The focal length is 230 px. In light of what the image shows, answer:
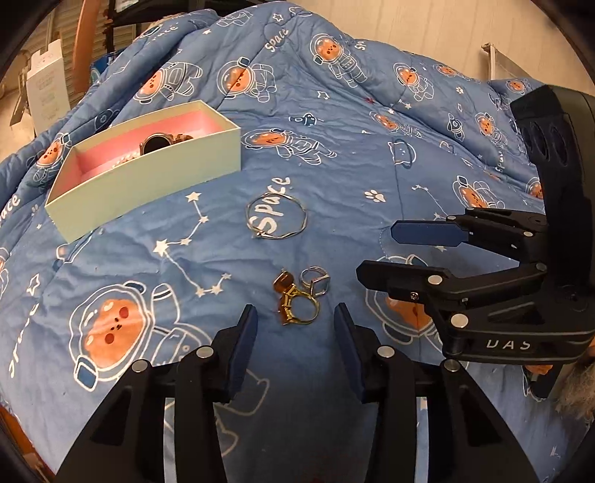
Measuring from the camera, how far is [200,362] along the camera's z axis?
2.66 inches

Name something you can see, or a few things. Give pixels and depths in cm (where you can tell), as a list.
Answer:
- amber earring (284, 280): 13.7 cm
- watch (158, 142): 19.6 cm
- quilt (372, 167): 25.3 cm
- thin silver bangle (277, 217)
- gold ring (301, 305)
- silver ring (316, 280)

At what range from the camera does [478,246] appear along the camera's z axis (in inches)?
4.69

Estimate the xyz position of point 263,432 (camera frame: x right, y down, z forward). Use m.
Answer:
(-0.015, 0.084, 0.080)

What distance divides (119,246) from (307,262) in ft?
0.48

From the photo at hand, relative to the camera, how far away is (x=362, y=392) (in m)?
0.06

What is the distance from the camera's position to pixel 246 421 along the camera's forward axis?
0.269 feet

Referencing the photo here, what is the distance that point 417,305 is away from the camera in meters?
0.14

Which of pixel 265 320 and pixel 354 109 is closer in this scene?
pixel 265 320

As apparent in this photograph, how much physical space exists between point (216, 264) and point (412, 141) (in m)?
0.33

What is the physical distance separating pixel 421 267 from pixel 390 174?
0.19 metres

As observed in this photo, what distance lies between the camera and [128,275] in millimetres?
124

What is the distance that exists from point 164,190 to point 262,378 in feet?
0.57

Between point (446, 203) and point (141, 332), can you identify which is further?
point (446, 203)

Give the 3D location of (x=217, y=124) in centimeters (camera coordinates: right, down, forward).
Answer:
(-9.2, -14.5, 22.4)

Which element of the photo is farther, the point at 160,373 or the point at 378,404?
the point at 378,404

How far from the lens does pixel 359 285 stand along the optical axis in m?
0.15

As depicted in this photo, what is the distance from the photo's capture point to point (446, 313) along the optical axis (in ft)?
0.25
